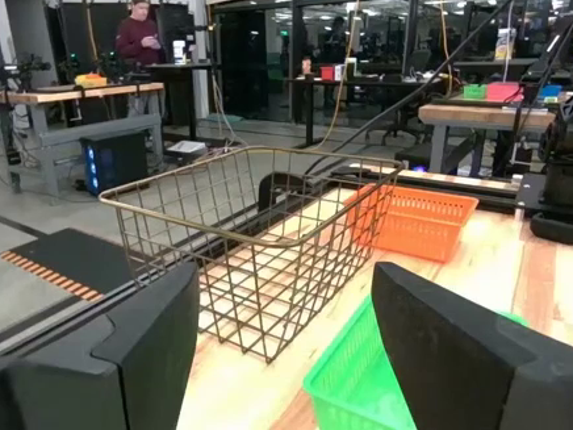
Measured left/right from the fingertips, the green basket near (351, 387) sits 63 millimetres to the right.
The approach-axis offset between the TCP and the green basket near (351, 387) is 152 millimetres.
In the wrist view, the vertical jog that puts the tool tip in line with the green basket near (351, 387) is 176 millimetres down.
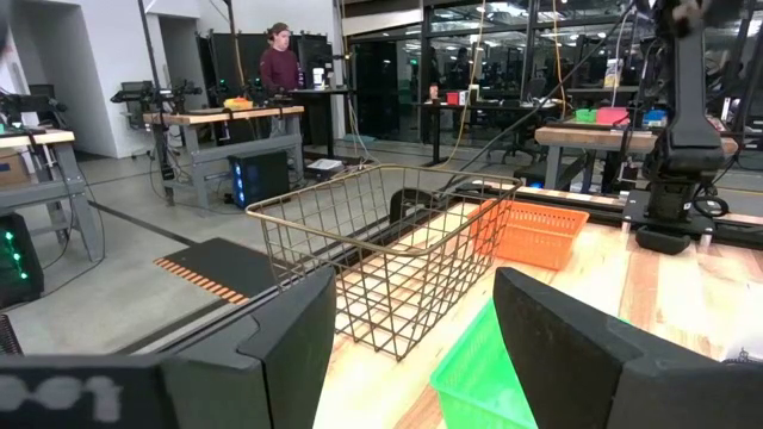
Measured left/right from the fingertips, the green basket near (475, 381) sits 64 millimetres to the right.
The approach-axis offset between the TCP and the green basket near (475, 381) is 154 millimetres.
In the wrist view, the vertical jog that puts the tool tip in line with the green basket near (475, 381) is 179 millimetres down.
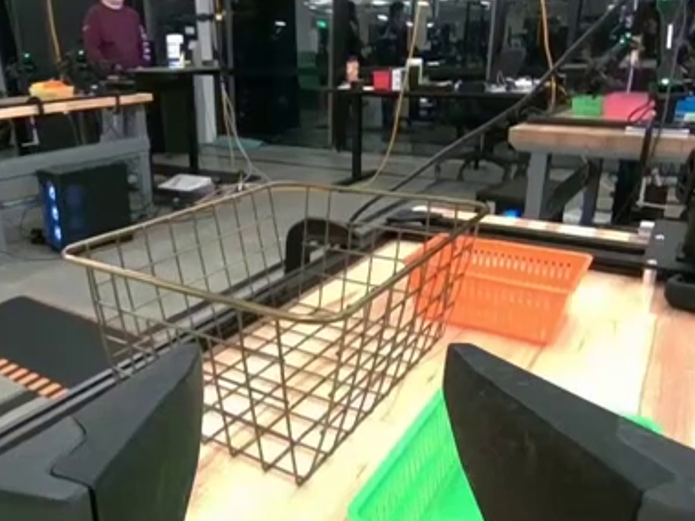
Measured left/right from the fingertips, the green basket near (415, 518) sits 63 millimetres to the right.
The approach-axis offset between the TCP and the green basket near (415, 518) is 152 millimetres.
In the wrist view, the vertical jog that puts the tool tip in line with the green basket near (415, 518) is 176 millimetres down.
